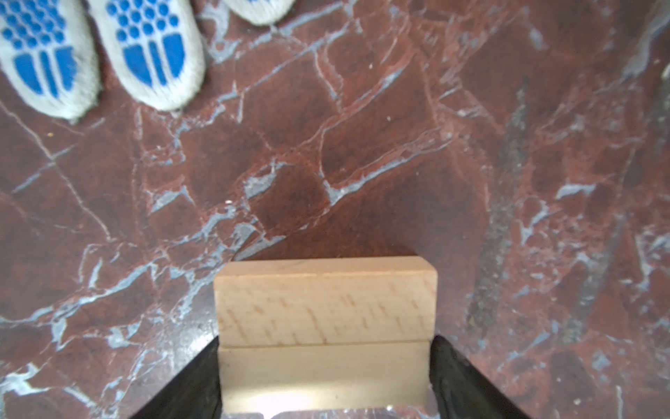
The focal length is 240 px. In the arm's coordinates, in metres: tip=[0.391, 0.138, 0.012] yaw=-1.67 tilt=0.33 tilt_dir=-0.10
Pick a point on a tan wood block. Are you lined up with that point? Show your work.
Tan wood block: at (359, 300)
Where the gripper would land: (323, 346)
Gap right in the image ≈ 0.012 m
Gap up in the image ≈ 0.024 m
Image right, in the arm's axes = (cos(yaw), sin(yaw)) = (cos(-1.67), sin(-1.67)) = (-0.099, -0.995)
Image up, in the arm's axes = (-sin(yaw), cos(yaw)) = (0.995, -0.099)
Move = gap right * image right + gap up * image up = 0.012 * (-0.099, -0.995) + 0.024 * (0.995, -0.099) = (0.023, -0.014) m
New position = tip + move = (0.391, 0.138) + (0.023, -0.014) = (0.414, 0.124) m
Length of the move = sqrt(0.023^2 + (-0.014)^2) = 0.027 m
Lined up (within 0.02 m)? 0.027 >= 0.02, so no
